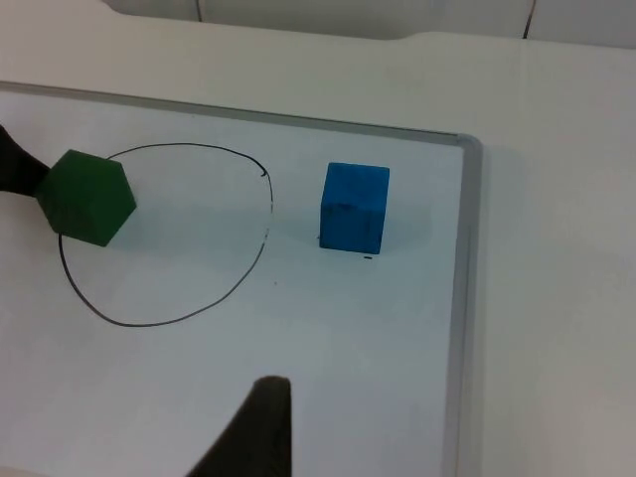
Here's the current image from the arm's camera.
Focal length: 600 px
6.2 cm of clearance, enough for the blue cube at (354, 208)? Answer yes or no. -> yes
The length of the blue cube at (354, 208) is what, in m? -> around 0.068 m
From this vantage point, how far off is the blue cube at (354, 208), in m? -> around 0.447 m
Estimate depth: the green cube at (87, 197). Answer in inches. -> around 18.0 in
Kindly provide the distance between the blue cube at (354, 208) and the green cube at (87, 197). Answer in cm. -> around 20.0 cm
